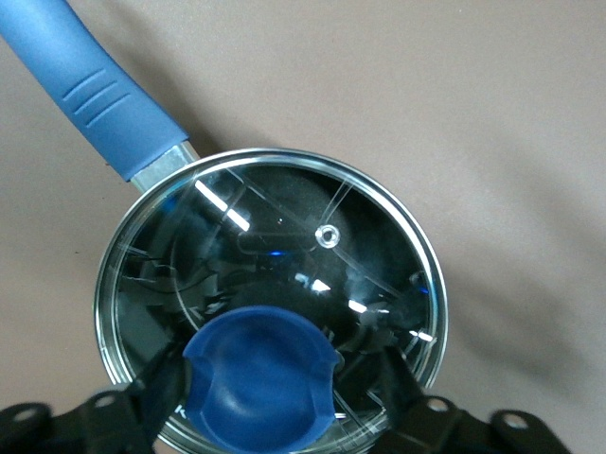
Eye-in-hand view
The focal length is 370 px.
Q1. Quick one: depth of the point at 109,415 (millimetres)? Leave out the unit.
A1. 99

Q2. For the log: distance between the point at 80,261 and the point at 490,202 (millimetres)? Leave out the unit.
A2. 293

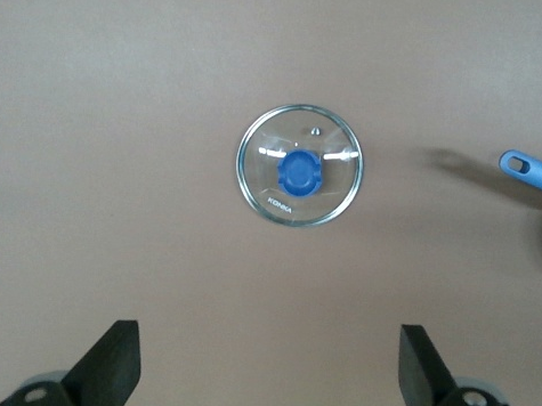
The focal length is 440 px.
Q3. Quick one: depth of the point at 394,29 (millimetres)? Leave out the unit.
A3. 567

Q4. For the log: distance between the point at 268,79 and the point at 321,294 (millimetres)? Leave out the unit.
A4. 319

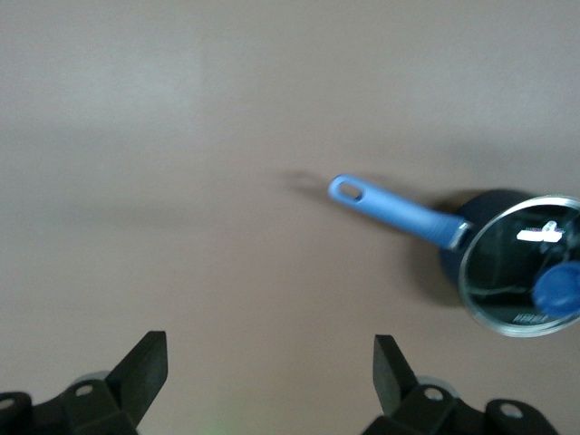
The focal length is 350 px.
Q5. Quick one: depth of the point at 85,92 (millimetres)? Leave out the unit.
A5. 444

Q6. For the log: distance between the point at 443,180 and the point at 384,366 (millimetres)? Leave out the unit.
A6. 379

